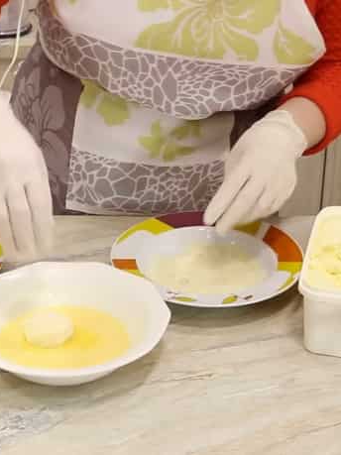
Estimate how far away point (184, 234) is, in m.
0.980
